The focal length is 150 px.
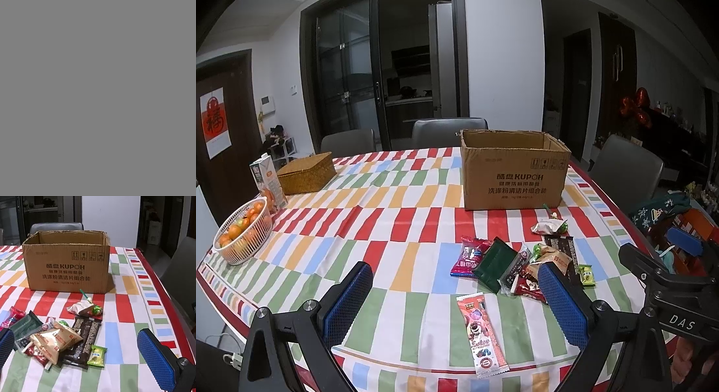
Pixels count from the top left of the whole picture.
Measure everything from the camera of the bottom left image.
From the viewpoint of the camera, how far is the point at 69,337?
254 mm

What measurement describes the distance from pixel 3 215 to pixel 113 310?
190.0cm

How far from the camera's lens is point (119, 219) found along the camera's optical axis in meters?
1.386

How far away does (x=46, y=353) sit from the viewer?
0.235 m

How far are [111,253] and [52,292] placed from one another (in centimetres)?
41.1

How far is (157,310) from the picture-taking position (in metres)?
0.395

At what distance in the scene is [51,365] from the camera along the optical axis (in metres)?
0.245

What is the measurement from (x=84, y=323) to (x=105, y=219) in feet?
4.441

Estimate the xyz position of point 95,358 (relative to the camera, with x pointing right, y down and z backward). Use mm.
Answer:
(-1, 120, -259)

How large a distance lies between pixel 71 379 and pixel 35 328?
13.8 centimetres

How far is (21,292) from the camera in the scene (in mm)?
416

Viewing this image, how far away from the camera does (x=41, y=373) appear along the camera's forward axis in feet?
0.757

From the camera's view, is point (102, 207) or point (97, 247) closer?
point (97, 247)

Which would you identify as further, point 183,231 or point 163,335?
point 183,231

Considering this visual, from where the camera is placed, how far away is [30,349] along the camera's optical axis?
24.8 cm

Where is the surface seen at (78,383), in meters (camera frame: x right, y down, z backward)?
(-0.028, 0.156, -0.226)

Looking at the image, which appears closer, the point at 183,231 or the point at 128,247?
the point at 128,247

